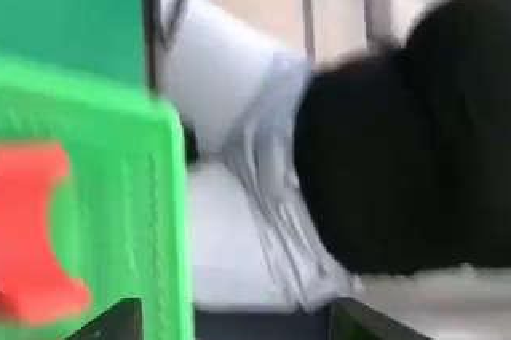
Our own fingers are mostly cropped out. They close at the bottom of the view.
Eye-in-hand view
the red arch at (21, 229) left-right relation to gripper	left
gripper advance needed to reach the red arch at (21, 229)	76 millimetres
